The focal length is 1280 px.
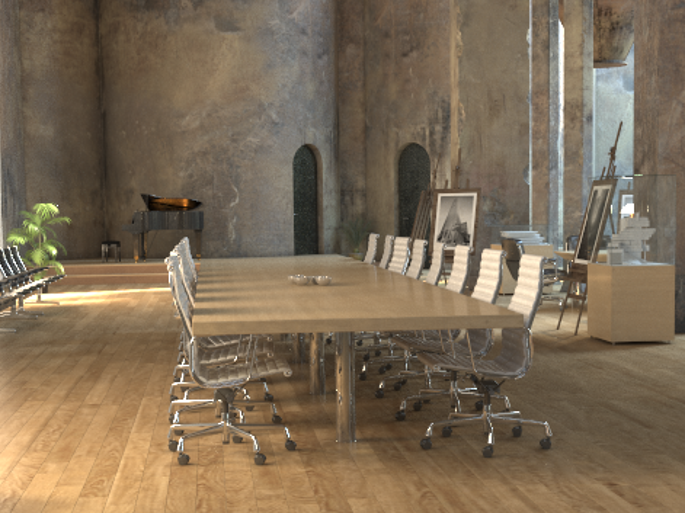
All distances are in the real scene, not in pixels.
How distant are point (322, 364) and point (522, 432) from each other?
1997 millimetres

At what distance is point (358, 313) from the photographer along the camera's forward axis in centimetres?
641

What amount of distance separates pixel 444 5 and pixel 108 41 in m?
6.91

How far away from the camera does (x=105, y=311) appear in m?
16.5

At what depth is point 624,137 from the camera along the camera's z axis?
1117 inches

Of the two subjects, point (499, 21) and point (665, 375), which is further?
point (499, 21)

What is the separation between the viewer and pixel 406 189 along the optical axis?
26.9 metres

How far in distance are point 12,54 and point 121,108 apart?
2.79 meters

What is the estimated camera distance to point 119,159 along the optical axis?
26.3 meters

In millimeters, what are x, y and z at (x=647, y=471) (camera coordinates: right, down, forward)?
(1470, 1038, 6137)

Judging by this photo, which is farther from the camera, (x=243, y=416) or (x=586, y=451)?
(x=243, y=416)

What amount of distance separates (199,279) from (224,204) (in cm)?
1590

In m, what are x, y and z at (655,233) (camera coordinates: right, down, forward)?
(13.11, -0.95, 54.08)

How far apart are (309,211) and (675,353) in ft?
53.2

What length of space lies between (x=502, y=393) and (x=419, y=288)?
1.07 m

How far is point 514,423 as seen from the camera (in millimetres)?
6807

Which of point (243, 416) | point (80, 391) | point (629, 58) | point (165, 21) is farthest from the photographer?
point (629, 58)

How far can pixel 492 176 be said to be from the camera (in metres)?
19.5

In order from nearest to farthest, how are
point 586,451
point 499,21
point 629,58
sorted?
1. point 586,451
2. point 499,21
3. point 629,58

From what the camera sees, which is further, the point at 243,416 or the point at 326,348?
the point at 326,348

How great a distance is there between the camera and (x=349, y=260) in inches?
506

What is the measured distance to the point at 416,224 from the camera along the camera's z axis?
1957 cm

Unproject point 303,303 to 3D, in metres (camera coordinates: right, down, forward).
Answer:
(-0.22, 0.26, 7.16)
